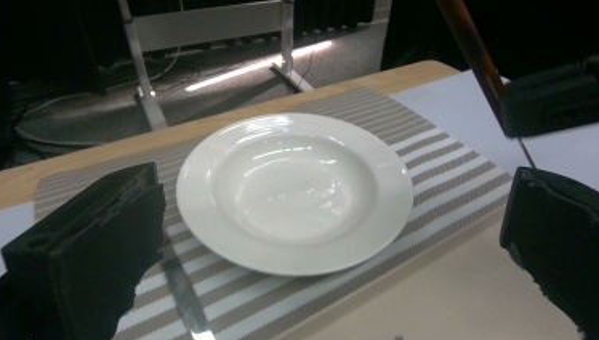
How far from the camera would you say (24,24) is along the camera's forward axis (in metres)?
1.384

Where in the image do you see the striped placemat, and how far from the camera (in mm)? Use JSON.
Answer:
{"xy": [447, 172], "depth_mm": 388}

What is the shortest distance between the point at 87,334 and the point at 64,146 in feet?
5.410

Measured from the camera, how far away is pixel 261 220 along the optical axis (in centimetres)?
31.6

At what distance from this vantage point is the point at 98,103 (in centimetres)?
168.1

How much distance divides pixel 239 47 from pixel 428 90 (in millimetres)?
1907

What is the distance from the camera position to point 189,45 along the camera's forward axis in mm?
2105

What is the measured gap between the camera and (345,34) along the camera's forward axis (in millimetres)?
2494

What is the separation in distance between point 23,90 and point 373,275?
2.114 meters

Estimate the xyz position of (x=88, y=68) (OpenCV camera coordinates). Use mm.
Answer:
(-879, -424, 1436)

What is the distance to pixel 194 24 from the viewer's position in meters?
1.570

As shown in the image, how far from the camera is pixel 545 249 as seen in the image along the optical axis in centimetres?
7.6

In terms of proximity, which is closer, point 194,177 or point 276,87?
point 194,177

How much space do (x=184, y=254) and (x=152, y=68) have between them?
187.4 cm

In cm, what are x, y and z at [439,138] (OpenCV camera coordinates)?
(17.7, -3.9, 43.8)

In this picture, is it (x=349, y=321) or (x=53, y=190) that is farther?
(x=53, y=190)

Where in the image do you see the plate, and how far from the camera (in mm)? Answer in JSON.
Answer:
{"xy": [295, 191], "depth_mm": 346}

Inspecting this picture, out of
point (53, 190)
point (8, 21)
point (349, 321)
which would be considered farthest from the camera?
point (8, 21)

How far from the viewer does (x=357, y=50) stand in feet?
7.494
